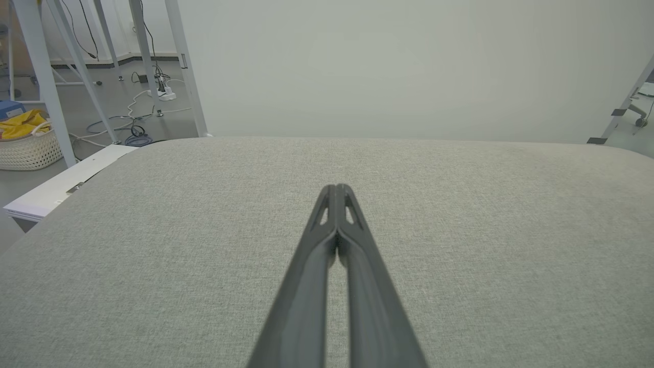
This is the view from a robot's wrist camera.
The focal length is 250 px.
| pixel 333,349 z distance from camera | 0.177 m |
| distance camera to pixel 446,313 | 0.199 m |
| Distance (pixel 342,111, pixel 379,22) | 0.224 m |
